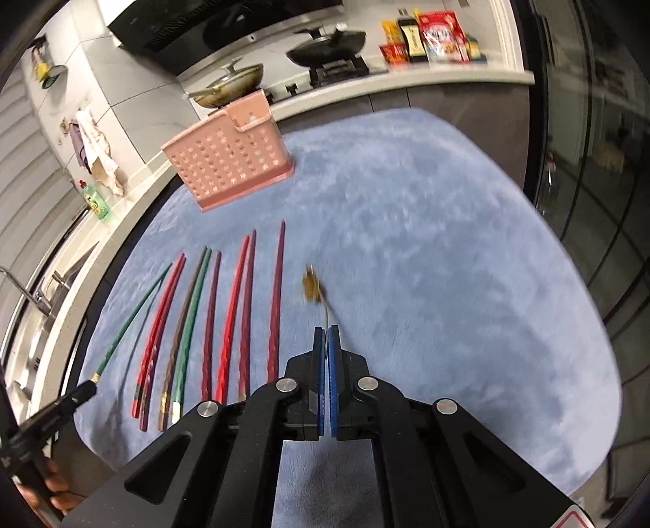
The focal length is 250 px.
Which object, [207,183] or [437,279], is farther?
[207,183]

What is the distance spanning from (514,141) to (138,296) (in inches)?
47.31

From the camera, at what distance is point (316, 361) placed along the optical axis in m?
0.09

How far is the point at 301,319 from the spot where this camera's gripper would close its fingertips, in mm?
75

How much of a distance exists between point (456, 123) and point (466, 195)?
65.7 centimetres

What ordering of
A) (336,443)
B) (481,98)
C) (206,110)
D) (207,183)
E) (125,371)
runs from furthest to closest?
(206,110)
(481,98)
(207,183)
(125,371)
(336,443)

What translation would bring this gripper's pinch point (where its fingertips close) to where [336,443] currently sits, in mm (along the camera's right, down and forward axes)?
(5, 70, 3)

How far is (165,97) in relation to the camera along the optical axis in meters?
0.79

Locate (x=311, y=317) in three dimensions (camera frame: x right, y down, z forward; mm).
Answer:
(-12, 35, 200)

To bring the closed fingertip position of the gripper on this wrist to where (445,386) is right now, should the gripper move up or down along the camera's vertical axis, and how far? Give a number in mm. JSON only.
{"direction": "down", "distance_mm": 35}

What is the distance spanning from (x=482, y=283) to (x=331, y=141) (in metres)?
0.38

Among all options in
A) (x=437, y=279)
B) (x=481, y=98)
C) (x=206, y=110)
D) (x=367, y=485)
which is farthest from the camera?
(x=206, y=110)

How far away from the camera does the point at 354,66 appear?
0.72 m

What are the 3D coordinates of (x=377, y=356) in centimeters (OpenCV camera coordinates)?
(3.4, 5.7, 16.3)

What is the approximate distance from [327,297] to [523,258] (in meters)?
0.17

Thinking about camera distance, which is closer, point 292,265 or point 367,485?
point 367,485

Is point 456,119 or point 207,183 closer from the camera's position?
point 207,183

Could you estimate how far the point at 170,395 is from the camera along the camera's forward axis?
0.607 feet

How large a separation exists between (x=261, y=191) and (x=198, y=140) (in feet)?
0.44

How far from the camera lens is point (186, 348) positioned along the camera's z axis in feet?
0.69

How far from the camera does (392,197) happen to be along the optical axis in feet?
0.87

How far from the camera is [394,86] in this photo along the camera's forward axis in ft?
1.87

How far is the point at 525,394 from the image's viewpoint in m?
0.11

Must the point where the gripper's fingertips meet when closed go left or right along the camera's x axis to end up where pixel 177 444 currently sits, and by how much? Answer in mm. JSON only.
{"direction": "left", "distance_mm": 44}

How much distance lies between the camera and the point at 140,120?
65.4cm

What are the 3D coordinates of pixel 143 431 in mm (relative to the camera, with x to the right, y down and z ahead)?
(-184, 159, 163)

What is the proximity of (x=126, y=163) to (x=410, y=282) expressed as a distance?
1.07 meters
